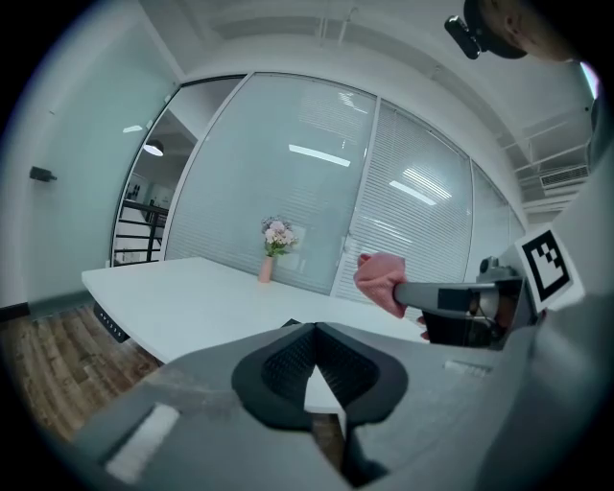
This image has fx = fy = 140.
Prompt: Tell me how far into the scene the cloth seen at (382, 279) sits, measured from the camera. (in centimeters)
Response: Approximately 15.5cm.

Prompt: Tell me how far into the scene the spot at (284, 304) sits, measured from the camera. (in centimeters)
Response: Approximately 48.8cm.

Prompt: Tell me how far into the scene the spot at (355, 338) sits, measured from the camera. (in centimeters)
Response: Approximately 7.8cm.

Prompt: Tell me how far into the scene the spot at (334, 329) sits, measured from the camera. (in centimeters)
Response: Approximately 9.3cm.

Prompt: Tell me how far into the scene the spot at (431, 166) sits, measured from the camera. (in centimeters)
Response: Approximately 79.8cm.

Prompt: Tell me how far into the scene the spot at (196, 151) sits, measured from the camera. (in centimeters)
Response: Approximately 70.6cm.

